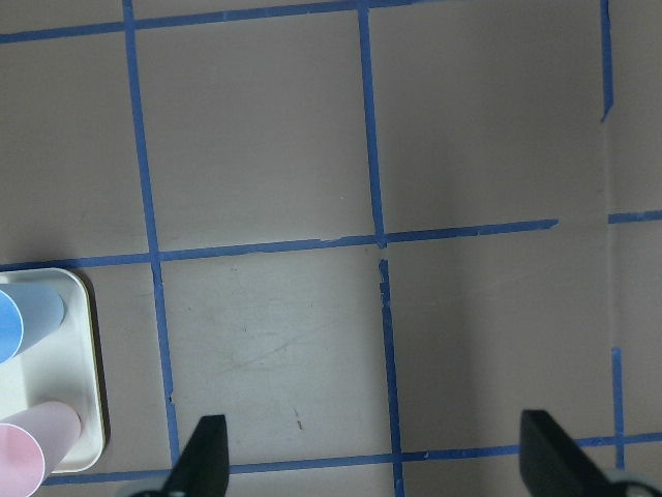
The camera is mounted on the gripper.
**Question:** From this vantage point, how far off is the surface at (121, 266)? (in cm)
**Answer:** 51.5 cm from the camera.

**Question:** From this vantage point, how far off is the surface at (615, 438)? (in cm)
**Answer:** 52.3 cm from the camera.

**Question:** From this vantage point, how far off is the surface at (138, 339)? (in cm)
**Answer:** 52.2 cm from the camera.

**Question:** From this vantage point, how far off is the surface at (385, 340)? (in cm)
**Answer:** 51.9 cm from the camera.

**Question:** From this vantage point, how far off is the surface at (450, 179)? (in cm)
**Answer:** 50.2 cm from the camera.

